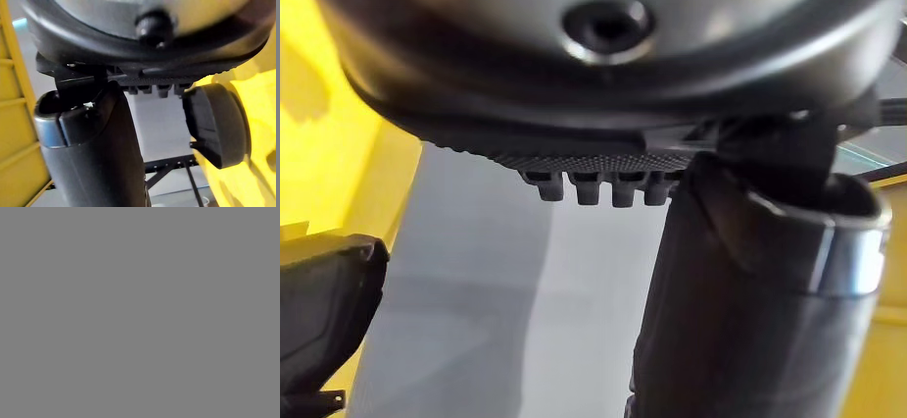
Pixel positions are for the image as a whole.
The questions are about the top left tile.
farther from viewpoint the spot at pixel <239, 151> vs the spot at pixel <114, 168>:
spot at pixel <239, 151>
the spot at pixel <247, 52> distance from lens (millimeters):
63
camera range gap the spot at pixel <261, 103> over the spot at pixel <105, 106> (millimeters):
80
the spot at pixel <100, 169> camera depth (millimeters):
58
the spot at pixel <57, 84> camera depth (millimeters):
70
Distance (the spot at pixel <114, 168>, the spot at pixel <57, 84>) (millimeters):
53
